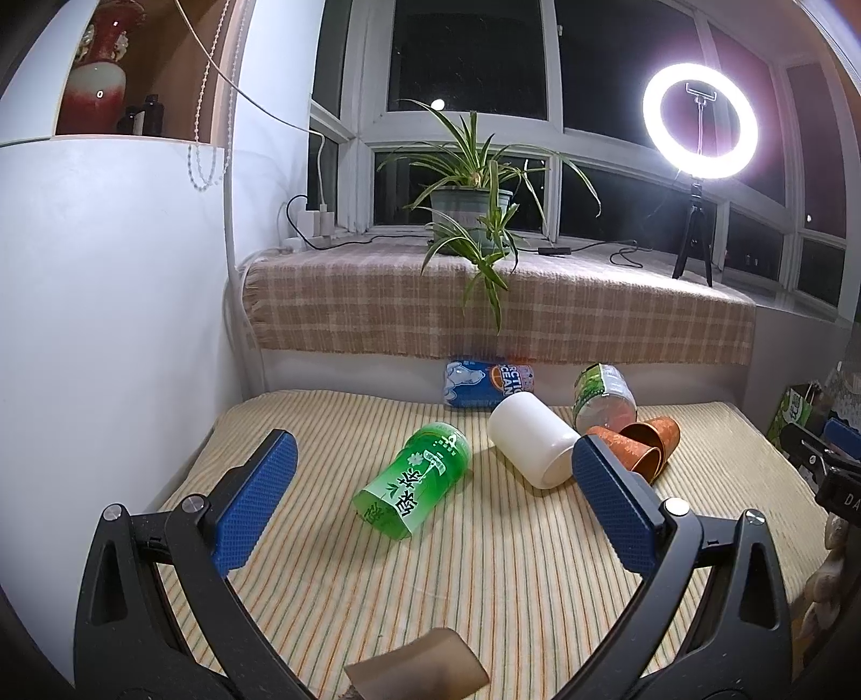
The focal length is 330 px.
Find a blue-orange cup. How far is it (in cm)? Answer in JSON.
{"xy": [487, 383], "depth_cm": 43.9}
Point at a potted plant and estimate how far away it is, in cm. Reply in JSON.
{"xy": [468, 210], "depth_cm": 52.1}
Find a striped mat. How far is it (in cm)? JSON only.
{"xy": [485, 566], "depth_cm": 23.0}
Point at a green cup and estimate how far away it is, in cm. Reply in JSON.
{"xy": [415, 493], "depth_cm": 25.4}
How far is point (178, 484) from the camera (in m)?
0.298
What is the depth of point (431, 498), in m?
0.268
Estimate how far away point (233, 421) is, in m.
0.390
